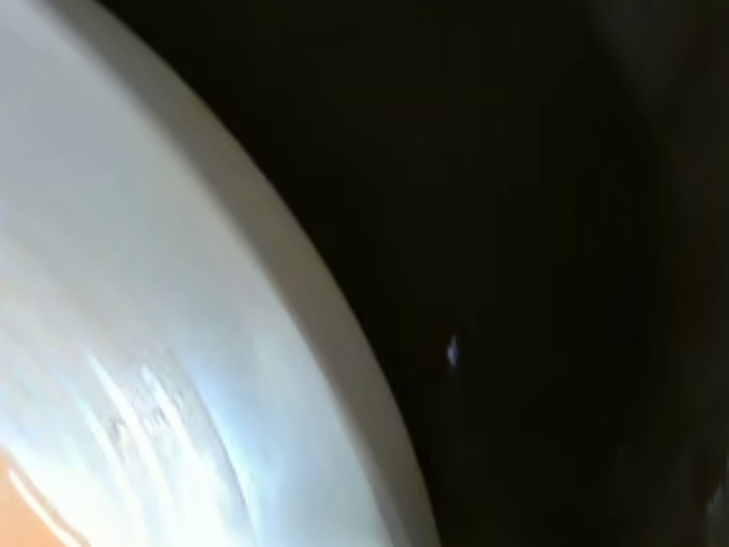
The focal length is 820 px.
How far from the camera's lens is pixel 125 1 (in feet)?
0.329

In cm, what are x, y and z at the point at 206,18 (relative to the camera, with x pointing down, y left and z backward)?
(-2.9, 1.8, -9.7)

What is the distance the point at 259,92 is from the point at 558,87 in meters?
0.035

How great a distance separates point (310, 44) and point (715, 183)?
0.149 feet

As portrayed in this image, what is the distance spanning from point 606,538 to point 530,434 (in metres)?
0.015

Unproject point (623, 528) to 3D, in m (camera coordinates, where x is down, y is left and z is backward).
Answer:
(0.029, -0.030, -0.092)

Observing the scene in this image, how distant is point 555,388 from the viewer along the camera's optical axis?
90mm

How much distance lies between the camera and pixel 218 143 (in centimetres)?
10.0

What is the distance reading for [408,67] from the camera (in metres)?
0.088

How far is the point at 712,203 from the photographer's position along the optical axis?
78mm

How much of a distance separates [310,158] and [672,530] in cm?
5.9

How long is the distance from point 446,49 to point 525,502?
0.173ft

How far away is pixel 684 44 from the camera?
0.248 feet

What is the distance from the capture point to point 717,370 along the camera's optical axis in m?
0.082

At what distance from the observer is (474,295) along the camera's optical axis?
9.2 cm

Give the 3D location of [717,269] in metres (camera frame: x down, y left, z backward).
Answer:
(0.000, -0.035, -0.079)

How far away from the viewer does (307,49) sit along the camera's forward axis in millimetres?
93
